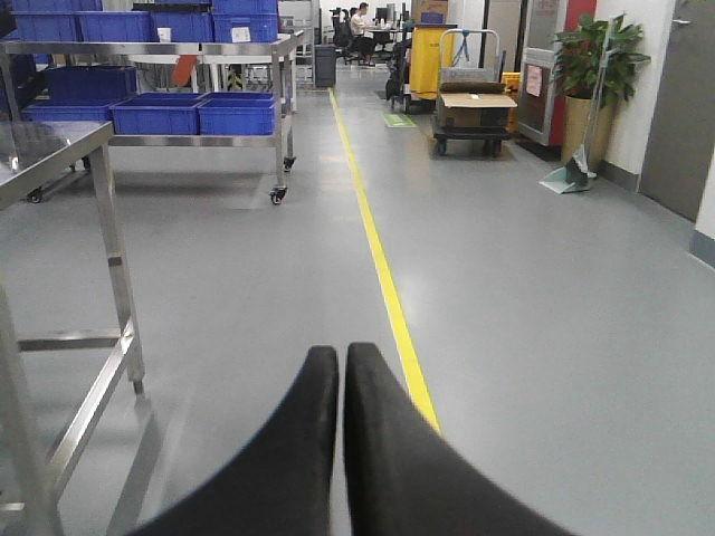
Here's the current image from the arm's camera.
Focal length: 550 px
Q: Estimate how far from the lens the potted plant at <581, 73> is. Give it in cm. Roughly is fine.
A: 353 cm
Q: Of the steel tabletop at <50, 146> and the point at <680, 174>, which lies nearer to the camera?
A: the steel tabletop at <50, 146>
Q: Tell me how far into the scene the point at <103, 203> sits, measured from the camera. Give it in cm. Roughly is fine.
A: 139 cm
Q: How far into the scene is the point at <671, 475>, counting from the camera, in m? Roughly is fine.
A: 1.35 m
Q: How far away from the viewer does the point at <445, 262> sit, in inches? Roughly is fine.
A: 94 in
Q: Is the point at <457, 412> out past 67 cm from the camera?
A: yes
